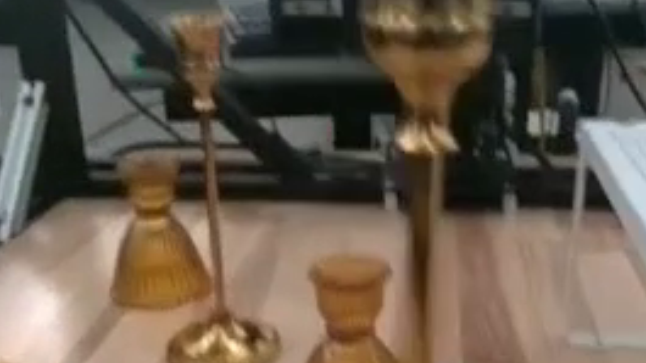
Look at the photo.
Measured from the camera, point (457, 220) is 679 mm away.
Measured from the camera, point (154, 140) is 900 mm away.
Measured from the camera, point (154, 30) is 720 mm away.
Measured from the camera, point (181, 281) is 540 mm away.
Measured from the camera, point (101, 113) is 800 mm away.
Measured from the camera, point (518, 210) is 700 mm away.
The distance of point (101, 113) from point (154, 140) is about 106 mm.
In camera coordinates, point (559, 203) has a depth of 712 mm.
